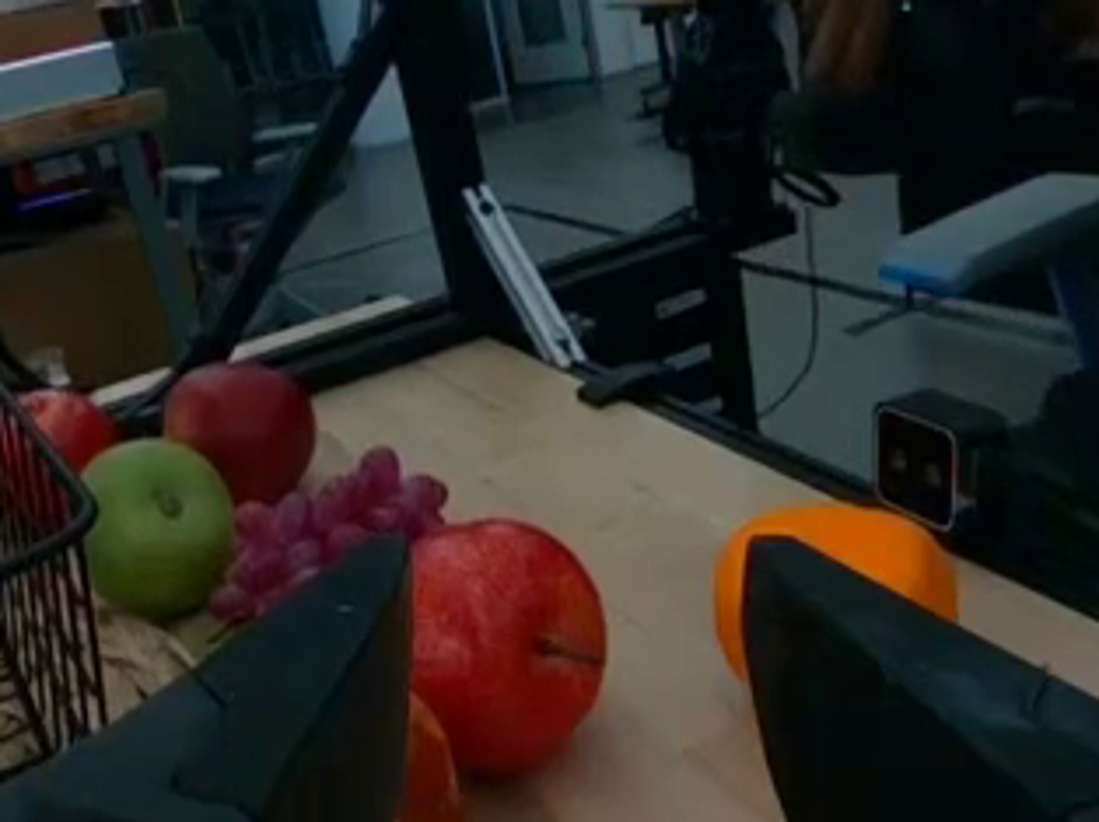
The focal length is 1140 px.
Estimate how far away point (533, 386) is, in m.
0.73
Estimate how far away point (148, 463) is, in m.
0.52
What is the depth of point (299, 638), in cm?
8.1
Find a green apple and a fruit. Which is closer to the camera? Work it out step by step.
Green apple: pixel (162, 533), depth ≈ 50.4 cm
Fruit: pixel (505, 666), depth ≈ 35.4 cm
Comparison: 35.4 < 50.4
Closer: fruit
